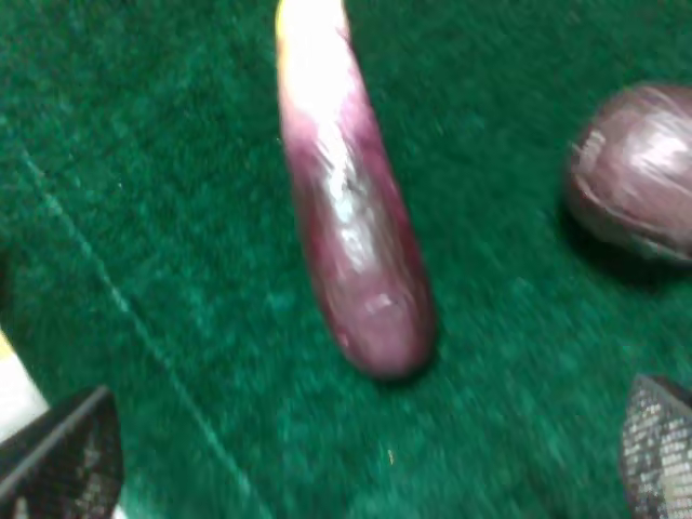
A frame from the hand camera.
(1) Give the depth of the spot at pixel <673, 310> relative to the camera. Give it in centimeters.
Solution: 25.3
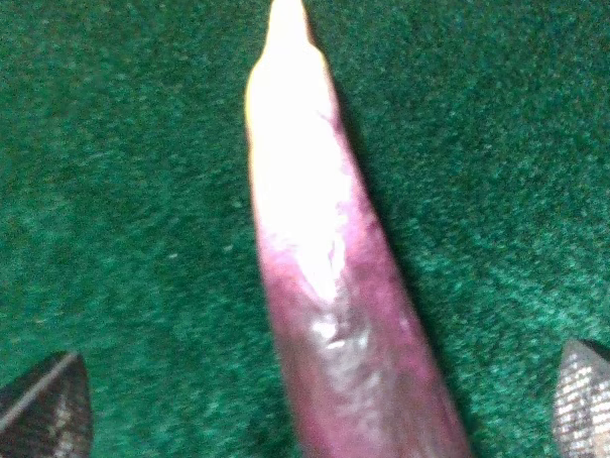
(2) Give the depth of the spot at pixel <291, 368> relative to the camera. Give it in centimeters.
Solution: 16.1
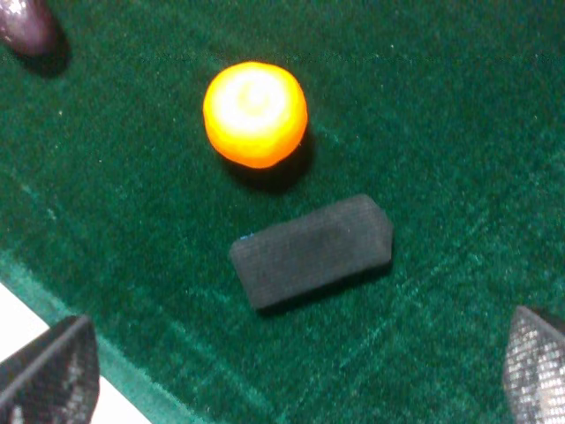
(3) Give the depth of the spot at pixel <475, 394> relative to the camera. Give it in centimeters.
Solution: 42.0
